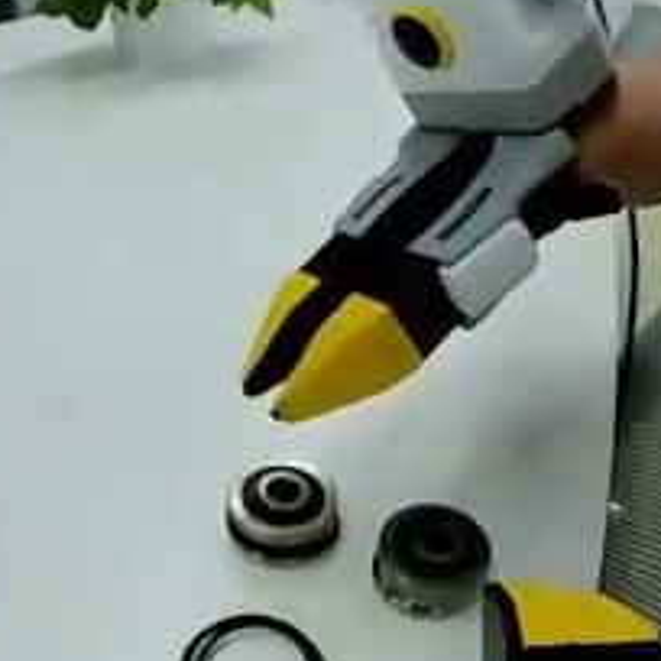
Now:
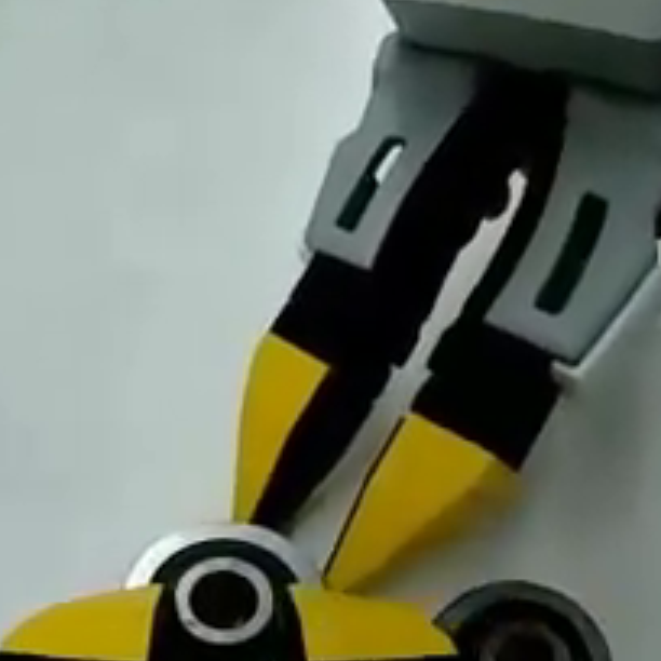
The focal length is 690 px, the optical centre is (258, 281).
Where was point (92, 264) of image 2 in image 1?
[211, 322]
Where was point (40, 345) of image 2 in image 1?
[177, 367]
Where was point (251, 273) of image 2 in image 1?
hidden
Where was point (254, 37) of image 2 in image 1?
[335, 164]
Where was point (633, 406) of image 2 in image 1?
[553, 435]
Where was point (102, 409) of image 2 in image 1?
[215, 406]
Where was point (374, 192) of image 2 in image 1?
moved
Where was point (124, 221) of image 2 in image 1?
[233, 297]
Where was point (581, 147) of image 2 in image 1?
moved
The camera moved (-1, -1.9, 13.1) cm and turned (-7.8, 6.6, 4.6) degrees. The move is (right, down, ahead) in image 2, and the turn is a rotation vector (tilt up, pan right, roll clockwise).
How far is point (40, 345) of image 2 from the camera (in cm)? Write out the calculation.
Match in image 1: (177, 367)
Lens distortion: too large to triangulate
Depth by eye: about 20.9 cm
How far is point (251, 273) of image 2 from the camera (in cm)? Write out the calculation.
Match in image 1: hidden, so can't triangulate
Depth by eye: about 24.0 cm
